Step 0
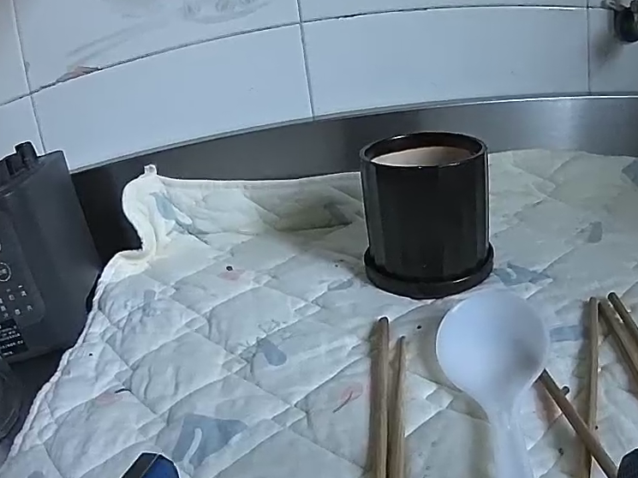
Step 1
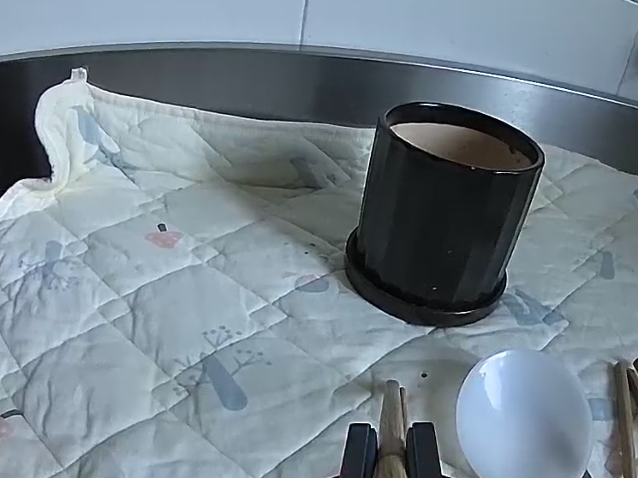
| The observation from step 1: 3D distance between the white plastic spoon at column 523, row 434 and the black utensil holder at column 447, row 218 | 5.0 inches |
